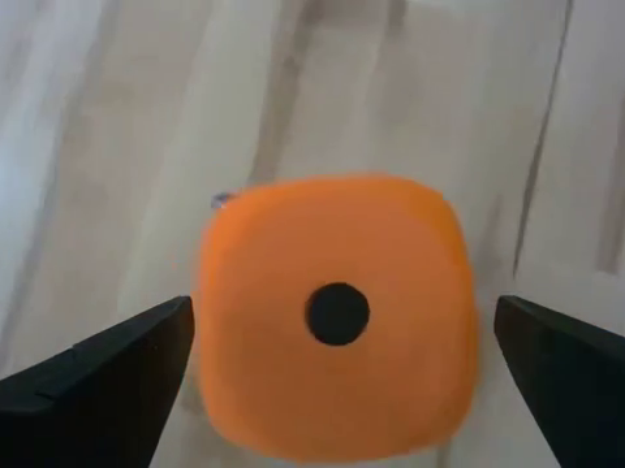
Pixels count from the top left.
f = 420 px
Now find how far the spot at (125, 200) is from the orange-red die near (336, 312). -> ~14.1cm
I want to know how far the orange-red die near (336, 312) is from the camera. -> ~11.2cm
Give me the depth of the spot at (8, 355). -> ~19.8cm
